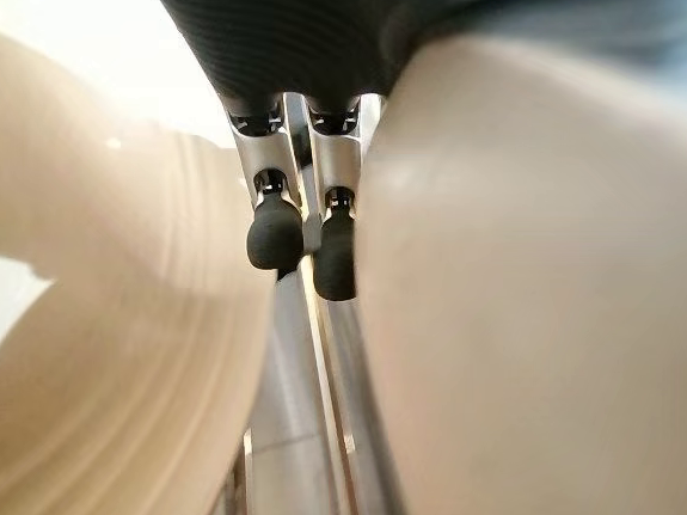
The range from the camera to the spot at 380,149 is 89 millimetres.
Comparing the spot at 666,202 with the spot at 454,73, the object at greater depth is the spot at 454,73.
In this image, the depth of the spot at 270,241 is roughly 92 millimetres.
The vector from the spot at 571,68 to the spot at 666,202 has a length of 29 millimetres.
